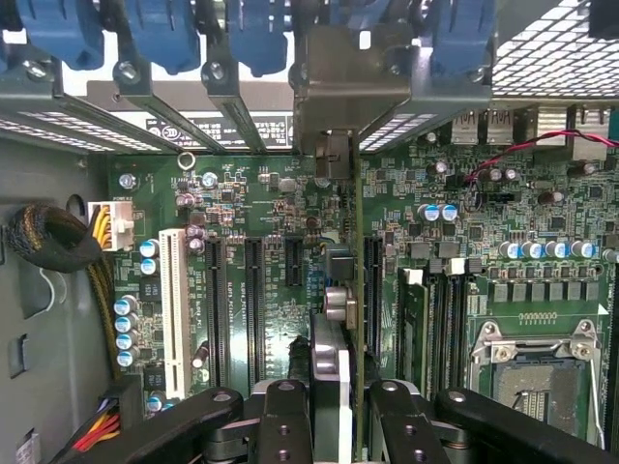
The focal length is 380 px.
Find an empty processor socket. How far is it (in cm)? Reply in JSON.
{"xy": [538, 362], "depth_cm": 21.1}
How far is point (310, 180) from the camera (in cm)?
19.8
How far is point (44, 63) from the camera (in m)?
0.085
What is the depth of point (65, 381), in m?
0.169
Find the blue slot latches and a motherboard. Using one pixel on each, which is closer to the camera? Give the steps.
Blue slot latches: pixel (159, 29), depth ≈ 7.3 cm
Motherboard: pixel (270, 212), depth ≈ 19.9 cm
Compare the depths: 7.3 < 19.9
Closer to the camera: blue slot latches
